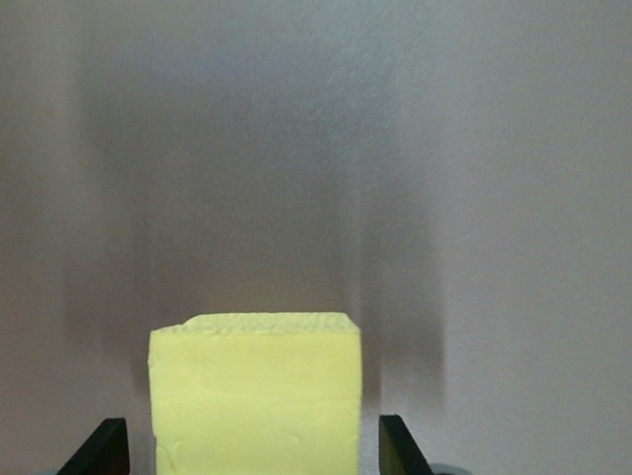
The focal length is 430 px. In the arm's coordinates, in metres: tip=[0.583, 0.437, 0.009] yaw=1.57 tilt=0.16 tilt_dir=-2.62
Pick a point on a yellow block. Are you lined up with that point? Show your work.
Yellow block: pixel (255, 391)
Where the gripper would land: (254, 421)
Error right in the image ≈ 0.007 m
Error up in the image ≈ 0.025 m
Image right, in the arm's axes = (cos(yaw), sin(yaw)) = (cos(1.57), sin(1.57)) = (0.001, 1.000)
Image up, in the arm's axes = (-sin(yaw), cos(yaw)) = (-1.000, 0.001)
Move = error right * image right + error up * image up = 0.007 * (0.001, 1.000) + 0.025 * (-1.000, 0.001) = (-0.025, 0.007) m
New position = tip + move = (0.583, 0.437) + (-0.025, 0.007) = (0.558, 0.444) m
Distance to move = sqrt((-0.025)^2 + 0.007^2) = 0.026 m
Lined up (within 0.02 m)? 0.026 >= 0.02, so no
